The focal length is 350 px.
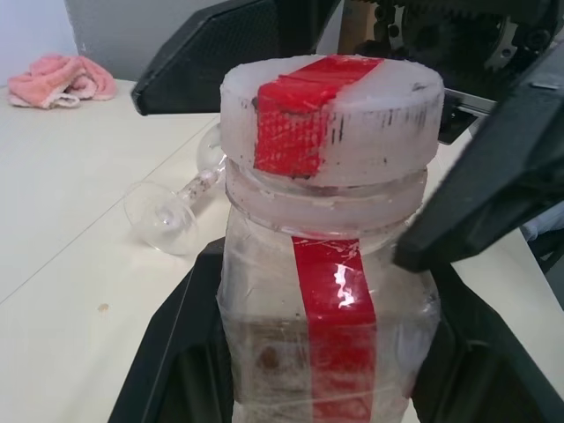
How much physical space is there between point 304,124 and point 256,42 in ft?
0.158

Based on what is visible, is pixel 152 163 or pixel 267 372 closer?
pixel 267 372

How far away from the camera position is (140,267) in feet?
0.937

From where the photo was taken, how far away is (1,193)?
0.365 meters

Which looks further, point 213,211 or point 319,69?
point 213,211

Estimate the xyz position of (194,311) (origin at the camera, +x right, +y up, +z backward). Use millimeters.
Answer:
(-16, -17, -62)

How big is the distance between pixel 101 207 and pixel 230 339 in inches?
13.33

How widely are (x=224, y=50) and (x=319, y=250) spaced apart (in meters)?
0.055

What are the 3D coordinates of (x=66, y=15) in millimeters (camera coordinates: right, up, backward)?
(-519, 472, -823)

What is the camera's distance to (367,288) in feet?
0.192

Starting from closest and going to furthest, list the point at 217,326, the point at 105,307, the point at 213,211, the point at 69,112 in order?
the point at 217,326 < the point at 105,307 < the point at 213,211 < the point at 69,112

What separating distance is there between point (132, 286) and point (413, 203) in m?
0.256

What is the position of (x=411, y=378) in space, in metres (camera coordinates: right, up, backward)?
(0.023, -0.030, -0.064)

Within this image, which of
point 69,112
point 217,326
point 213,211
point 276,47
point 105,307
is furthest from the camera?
point 69,112

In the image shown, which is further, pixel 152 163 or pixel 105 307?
pixel 152 163

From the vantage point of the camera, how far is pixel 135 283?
271 mm

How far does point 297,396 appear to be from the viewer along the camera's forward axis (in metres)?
0.064

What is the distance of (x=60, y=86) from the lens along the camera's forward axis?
2.048 ft

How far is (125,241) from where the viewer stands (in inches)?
12.22

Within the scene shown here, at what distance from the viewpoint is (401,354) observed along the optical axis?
0.061 metres

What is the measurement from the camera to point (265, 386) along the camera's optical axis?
6.4 centimetres

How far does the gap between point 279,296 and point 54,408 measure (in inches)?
8.14
